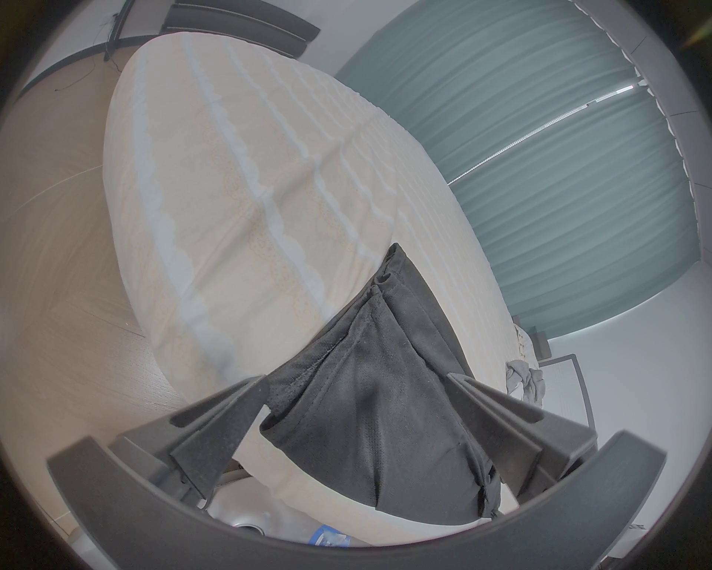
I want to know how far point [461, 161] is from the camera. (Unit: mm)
around 1248 mm
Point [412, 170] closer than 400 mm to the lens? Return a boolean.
false
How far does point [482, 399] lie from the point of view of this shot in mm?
around 61 mm
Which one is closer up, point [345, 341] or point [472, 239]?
point [345, 341]
